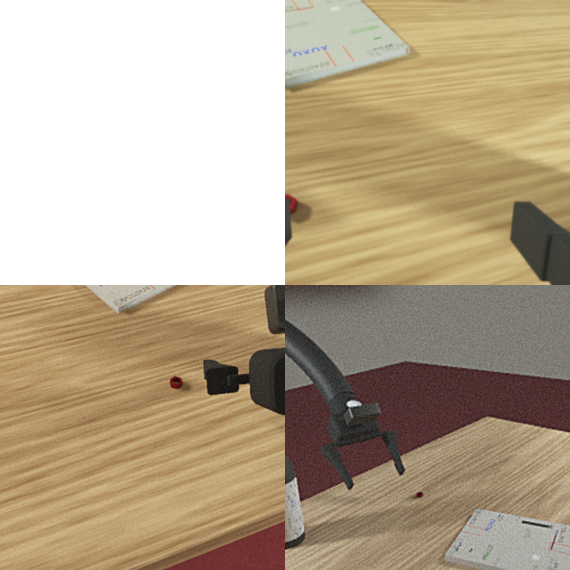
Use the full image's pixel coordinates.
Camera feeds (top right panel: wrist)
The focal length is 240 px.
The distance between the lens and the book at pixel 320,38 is 275 millimetres.
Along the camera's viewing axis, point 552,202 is 188 millimetres out.
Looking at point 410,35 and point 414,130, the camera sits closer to point 414,130.
